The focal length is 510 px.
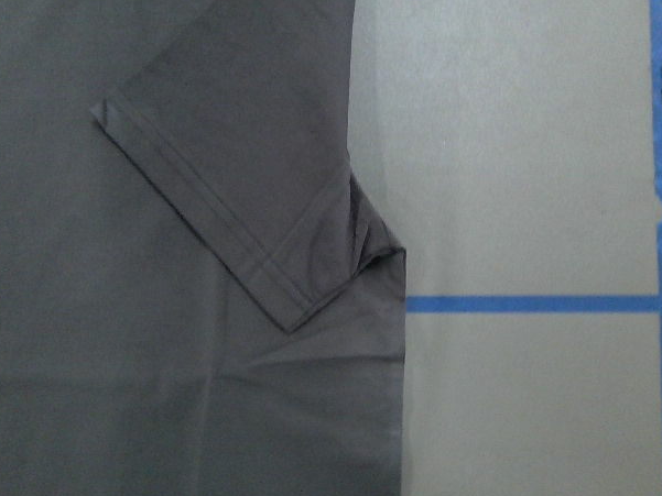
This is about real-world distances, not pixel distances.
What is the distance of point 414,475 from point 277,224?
146 mm

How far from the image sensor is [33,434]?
263 mm

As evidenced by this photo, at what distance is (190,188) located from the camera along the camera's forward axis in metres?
0.267

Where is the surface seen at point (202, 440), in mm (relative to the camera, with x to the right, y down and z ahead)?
(-66, 99, 260)

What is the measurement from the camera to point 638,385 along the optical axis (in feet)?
0.835

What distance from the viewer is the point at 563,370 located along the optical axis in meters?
0.256

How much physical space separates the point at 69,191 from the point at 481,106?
220 millimetres

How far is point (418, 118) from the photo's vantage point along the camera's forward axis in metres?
0.265

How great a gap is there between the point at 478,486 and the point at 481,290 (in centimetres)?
9.9

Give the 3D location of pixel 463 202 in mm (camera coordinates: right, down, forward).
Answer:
(68, -23, 262)

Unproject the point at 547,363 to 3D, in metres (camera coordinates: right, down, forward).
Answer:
(0.110, 0.059, 0.257)

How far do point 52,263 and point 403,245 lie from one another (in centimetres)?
18.4

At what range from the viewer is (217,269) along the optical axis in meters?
0.266

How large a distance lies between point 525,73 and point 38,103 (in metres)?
0.257

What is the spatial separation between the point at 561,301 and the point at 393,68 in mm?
148

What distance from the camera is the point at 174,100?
0.268 m

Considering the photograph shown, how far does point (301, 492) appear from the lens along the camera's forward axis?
0.258 meters

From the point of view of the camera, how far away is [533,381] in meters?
0.257
